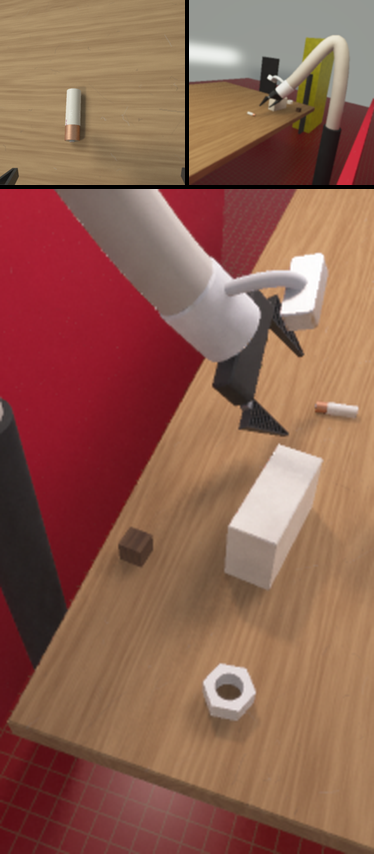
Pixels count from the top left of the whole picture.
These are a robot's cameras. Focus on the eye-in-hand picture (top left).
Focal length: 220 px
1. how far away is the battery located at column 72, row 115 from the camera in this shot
I'd estimate 0.203 m.
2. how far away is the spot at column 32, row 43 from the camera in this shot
I'd estimate 0.270 m.
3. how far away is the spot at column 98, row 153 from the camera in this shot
I'd estimate 0.197 m.
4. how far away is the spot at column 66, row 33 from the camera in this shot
I'd estimate 0.256 m.
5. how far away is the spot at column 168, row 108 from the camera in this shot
I'd estimate 0.189 m.
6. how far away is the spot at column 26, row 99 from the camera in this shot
I'd estimate 0.245 m.
